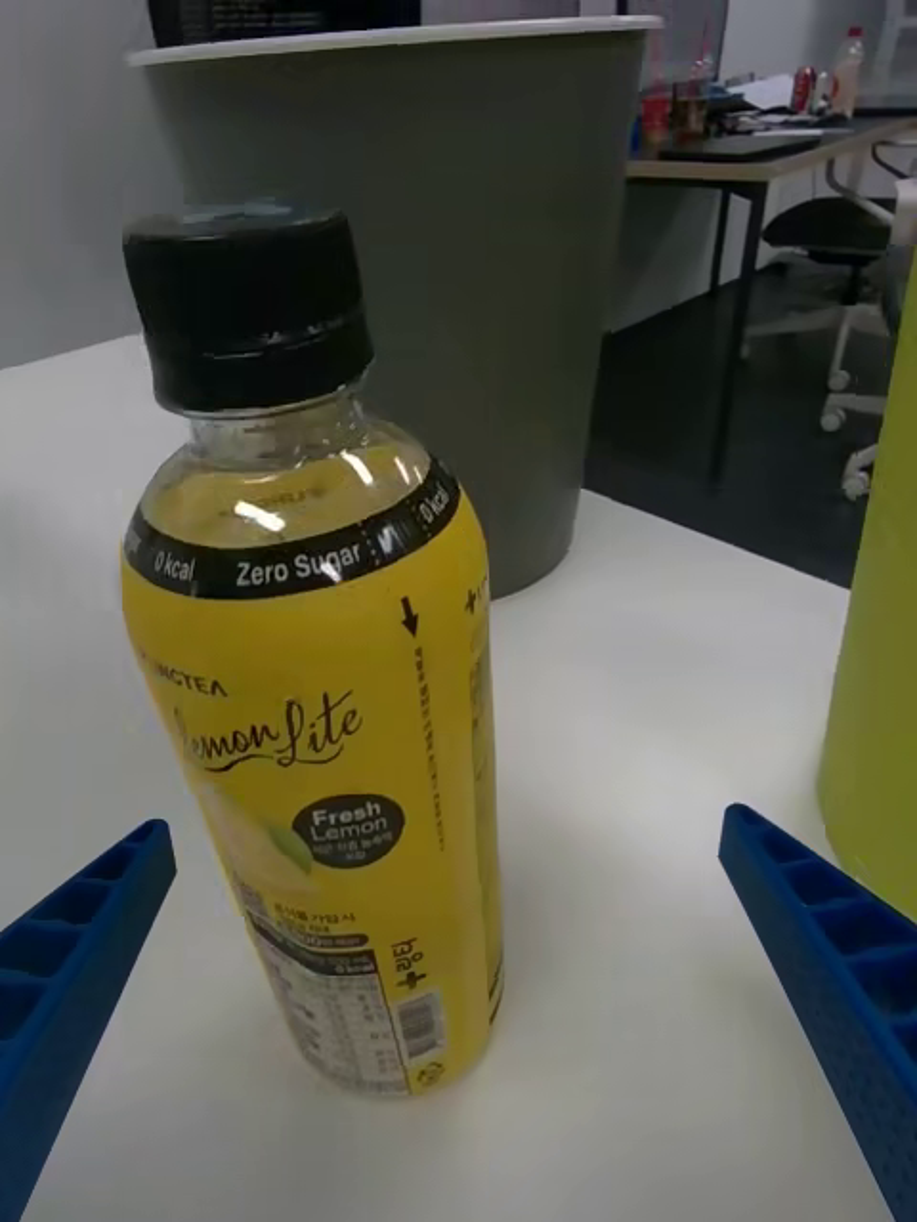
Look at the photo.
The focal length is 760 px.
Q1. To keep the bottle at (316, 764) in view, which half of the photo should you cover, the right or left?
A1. right

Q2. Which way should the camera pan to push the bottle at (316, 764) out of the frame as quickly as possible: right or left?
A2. right

